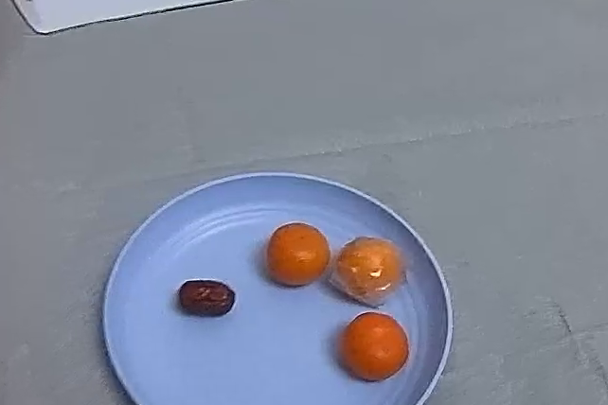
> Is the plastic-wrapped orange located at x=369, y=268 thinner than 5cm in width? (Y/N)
Y
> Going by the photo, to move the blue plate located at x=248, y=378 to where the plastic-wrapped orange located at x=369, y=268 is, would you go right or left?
right
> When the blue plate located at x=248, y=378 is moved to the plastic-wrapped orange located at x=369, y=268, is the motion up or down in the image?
up
